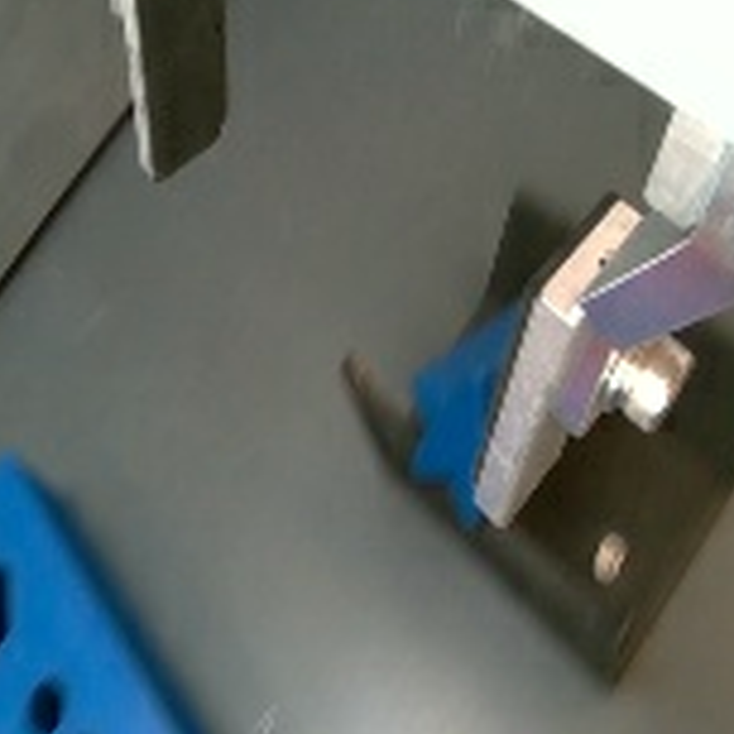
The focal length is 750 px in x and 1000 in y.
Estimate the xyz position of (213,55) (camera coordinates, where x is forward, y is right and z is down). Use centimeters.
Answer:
(14.4, -3.0, -4.5)

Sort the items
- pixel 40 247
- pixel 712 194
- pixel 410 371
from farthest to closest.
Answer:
pixel 40 247 > pixel 410 371 > pixel 712 194

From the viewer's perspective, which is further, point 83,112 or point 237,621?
point 83,112

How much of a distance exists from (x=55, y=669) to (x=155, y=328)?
160 millimetres

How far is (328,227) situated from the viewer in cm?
40.7

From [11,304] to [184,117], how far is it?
35.1 centimetres

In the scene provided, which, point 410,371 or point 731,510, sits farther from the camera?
point 410,371

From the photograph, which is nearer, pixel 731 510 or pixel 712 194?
pixel 712 194

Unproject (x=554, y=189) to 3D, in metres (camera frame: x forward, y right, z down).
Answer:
(0.382, 0.090, -0.064)

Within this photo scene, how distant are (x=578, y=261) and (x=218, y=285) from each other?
12.74 inches

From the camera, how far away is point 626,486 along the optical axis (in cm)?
31.6

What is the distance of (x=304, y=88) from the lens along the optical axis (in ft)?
1.464

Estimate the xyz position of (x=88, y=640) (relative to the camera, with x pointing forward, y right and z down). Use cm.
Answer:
(29.8, -11.6, 8.6)

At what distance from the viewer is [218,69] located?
5.77 inches

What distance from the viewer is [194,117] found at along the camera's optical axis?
0.147m

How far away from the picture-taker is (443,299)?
14.76 inches

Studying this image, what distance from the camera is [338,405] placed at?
368 millimetres

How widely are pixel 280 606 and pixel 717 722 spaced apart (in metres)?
0.177

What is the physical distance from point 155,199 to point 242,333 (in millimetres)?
100

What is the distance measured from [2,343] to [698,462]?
0.375 meters

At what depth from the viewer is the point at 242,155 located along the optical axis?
1.443ft

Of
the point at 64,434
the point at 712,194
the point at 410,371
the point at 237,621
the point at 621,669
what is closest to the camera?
the point at 712,194

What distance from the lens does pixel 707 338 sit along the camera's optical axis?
0.301m
